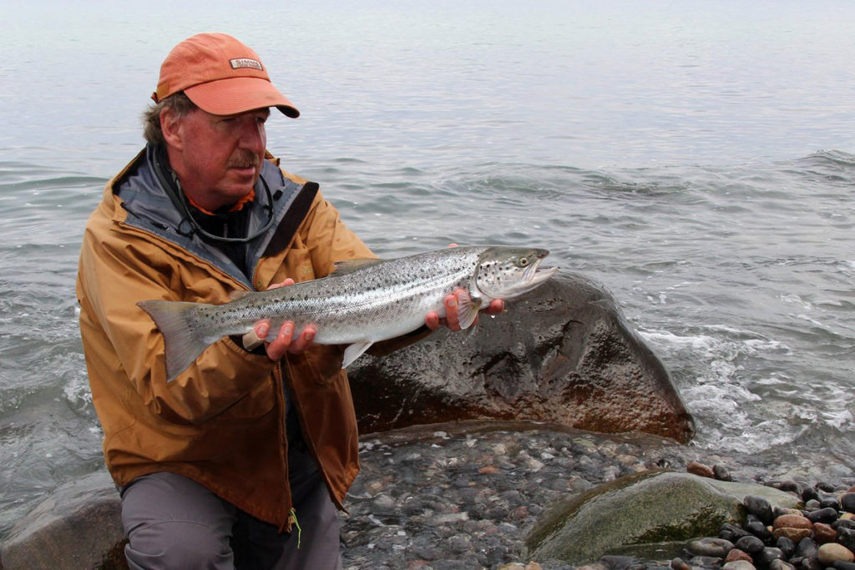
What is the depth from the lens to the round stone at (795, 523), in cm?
522.7
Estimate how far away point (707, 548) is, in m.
5.066
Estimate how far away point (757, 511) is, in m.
5.324
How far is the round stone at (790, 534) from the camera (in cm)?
516.0
